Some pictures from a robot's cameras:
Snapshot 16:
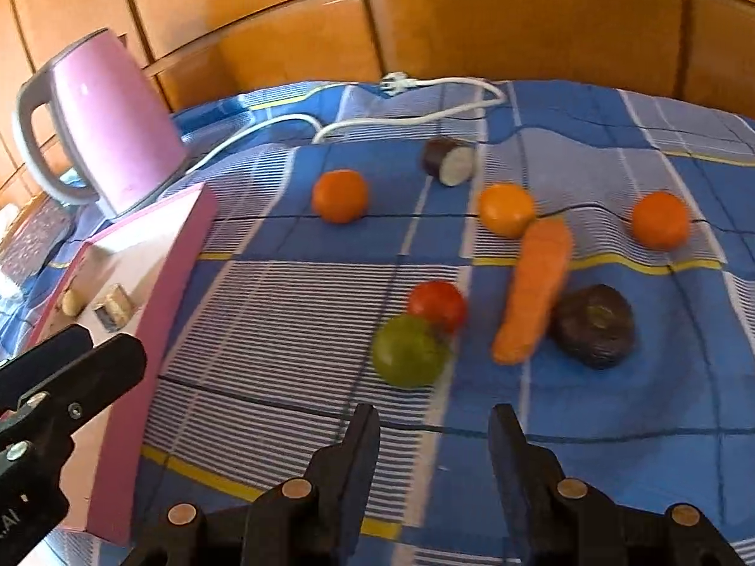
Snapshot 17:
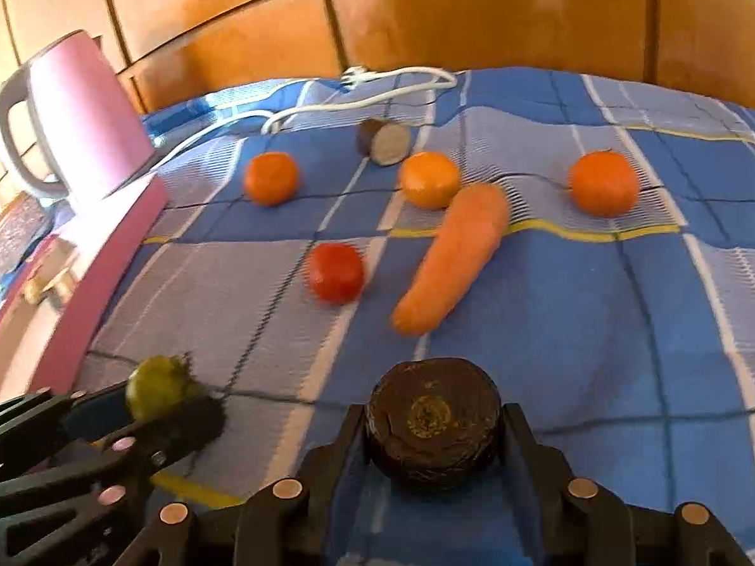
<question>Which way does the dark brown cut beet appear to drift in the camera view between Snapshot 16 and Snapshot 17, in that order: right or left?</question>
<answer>Left</answer>
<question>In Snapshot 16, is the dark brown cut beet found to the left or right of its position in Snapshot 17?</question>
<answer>Right</answer>
